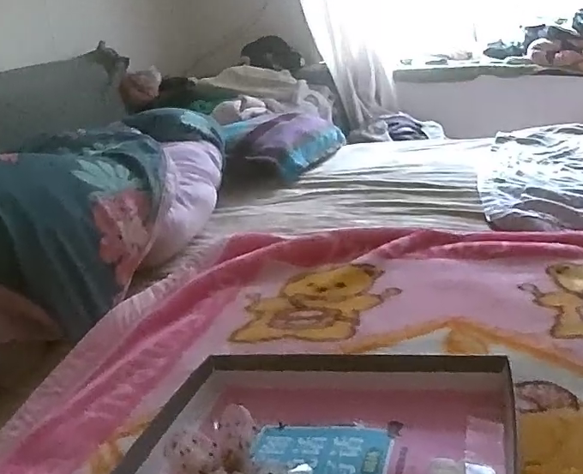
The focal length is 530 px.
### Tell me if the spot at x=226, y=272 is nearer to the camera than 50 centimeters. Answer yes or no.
No

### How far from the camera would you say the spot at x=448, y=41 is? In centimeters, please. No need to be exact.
Approx. 289 centimeters

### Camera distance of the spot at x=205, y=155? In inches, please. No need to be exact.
Approx. 50 inches

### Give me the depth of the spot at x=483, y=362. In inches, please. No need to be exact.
Approx. 17 inches

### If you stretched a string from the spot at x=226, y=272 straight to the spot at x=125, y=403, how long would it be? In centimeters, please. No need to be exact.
Approx. 30 centimeters

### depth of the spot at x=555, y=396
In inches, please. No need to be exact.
Approx. 16 inches

